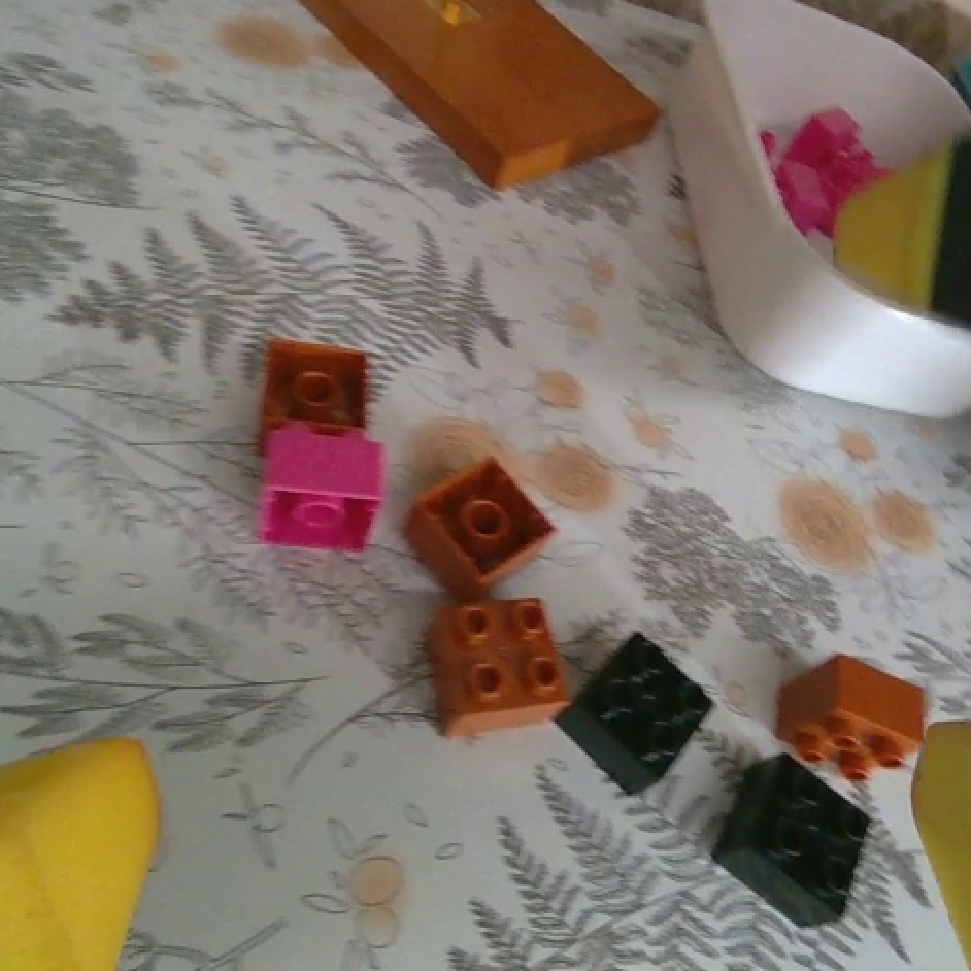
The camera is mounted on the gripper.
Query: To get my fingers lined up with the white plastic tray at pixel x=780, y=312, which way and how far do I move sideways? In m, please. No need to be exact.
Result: Just about 0.10 meters to the right.
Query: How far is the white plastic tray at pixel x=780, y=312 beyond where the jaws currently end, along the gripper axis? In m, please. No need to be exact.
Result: 0.25 meters more.
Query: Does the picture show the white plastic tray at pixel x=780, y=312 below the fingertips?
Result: No.
